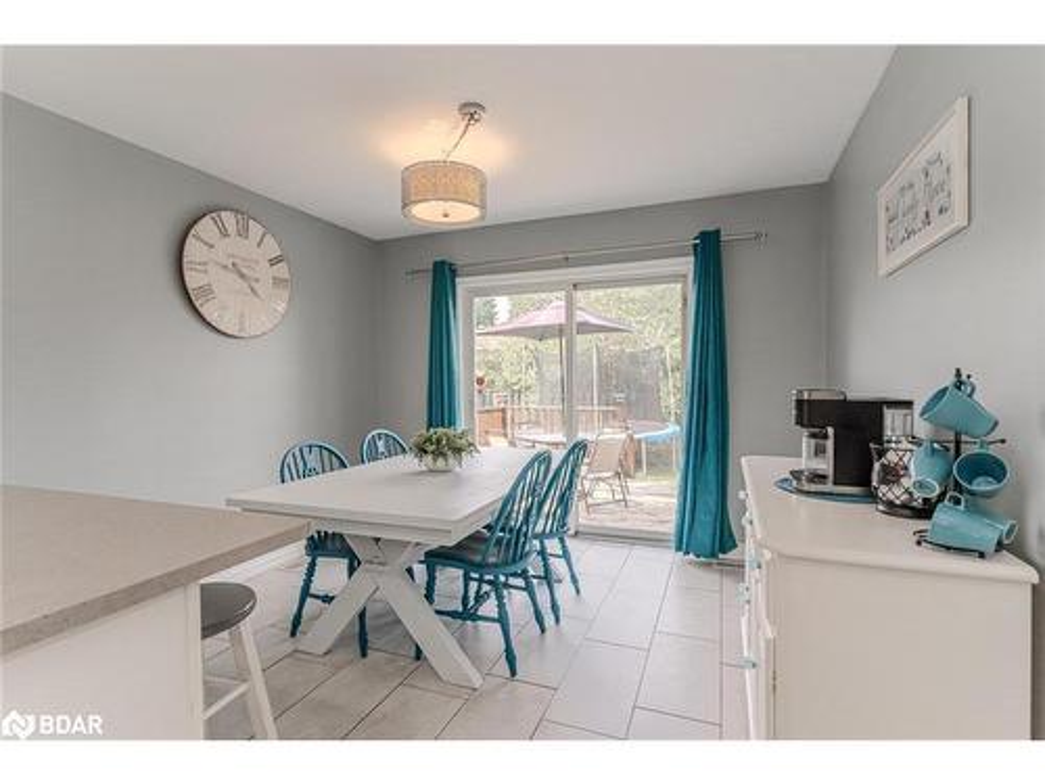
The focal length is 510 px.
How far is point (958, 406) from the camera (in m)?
1.064
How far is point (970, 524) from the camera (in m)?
1.017
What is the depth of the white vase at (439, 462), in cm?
249.6
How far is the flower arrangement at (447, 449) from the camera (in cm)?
249.6
